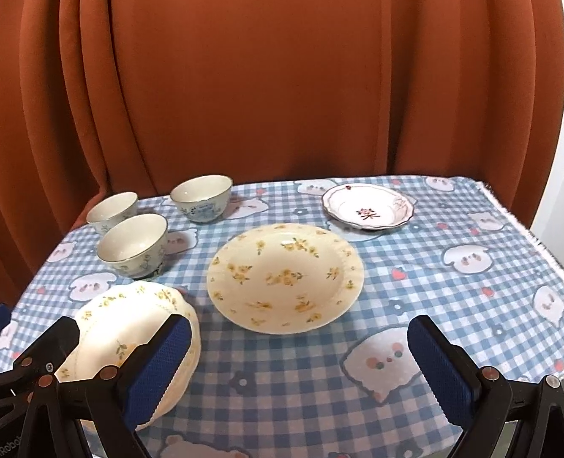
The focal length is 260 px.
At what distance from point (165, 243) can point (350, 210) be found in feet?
1.146

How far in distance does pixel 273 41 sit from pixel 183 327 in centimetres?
55.1

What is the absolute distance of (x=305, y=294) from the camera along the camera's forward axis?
0.333 m

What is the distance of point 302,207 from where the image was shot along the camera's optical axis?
0.544 m

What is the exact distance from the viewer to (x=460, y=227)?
45.5 centimetres

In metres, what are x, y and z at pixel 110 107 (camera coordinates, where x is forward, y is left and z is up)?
(0.465, 0.404, 0.289)

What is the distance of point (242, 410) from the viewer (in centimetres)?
21.4

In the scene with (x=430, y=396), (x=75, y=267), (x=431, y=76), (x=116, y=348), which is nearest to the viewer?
(x=430, y=396)

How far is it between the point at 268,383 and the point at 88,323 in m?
0.265

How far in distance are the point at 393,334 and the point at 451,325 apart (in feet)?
0.289

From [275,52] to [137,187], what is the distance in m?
0.476

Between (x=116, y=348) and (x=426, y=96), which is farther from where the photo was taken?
(x=426, y=96)

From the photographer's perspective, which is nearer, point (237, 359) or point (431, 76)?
point (237, 359)

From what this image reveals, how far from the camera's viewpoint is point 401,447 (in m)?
0.162

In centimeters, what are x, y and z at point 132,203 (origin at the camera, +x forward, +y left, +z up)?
(46.3, 30.4, 5.5)

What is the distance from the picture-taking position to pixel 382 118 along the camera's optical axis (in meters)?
0.541

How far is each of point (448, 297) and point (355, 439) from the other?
241 millimetres

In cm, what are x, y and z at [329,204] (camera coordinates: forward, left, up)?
(49.2, -9.1, 4.7)

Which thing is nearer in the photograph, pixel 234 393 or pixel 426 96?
pixel 234 393

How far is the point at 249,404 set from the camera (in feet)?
0.721

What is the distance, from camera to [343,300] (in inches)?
11.31

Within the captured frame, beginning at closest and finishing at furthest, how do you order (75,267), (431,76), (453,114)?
(75,267)
(431,76)
(453,114)

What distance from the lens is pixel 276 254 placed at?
401 mm
